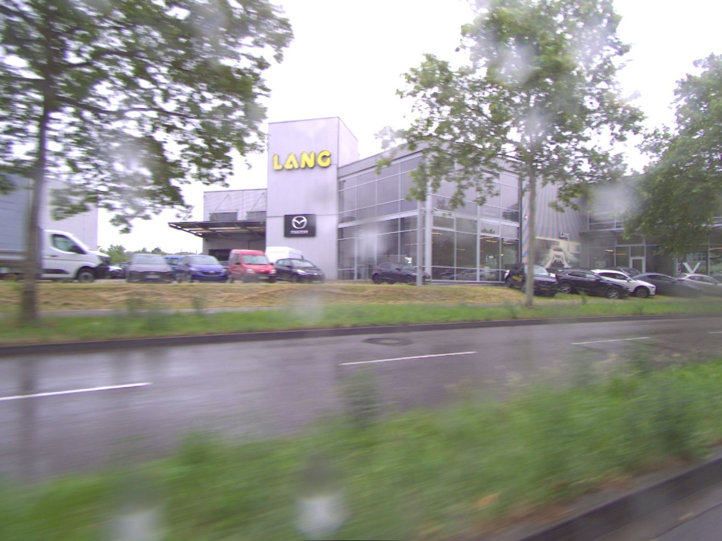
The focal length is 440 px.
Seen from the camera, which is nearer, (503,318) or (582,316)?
(503,318)

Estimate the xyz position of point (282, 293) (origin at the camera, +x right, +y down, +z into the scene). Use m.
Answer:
(-3.31, 0.94, 18.59)

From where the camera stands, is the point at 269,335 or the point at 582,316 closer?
the point at 269,335

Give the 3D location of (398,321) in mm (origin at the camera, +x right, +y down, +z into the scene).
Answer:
(979, 1291, 11753)

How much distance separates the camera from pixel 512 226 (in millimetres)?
37221

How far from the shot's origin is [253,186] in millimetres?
47481

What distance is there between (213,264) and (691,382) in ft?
62.3

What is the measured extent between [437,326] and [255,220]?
33193mm

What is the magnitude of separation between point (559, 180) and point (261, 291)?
1322cm

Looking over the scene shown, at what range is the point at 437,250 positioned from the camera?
5427 cm

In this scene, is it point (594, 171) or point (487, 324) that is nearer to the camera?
point (487, 324)

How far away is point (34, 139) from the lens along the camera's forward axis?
9376 millimetres

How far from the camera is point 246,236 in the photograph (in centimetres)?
4739

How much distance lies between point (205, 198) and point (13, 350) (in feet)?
143

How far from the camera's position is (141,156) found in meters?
12.3

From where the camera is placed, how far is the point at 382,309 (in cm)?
1302

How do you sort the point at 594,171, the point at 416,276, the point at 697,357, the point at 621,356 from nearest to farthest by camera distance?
the point at 621,356, the point at 697,357, the point at 594,171, the point at 416,276

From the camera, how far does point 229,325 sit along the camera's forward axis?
32.2 ft

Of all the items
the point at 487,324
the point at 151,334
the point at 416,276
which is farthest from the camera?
the point at 416,276

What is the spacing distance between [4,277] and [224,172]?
10.9 meters

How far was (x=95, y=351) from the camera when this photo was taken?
8.03 metres

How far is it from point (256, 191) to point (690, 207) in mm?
37231

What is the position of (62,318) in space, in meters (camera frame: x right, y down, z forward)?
(-6.37, 0.98, 9.36)
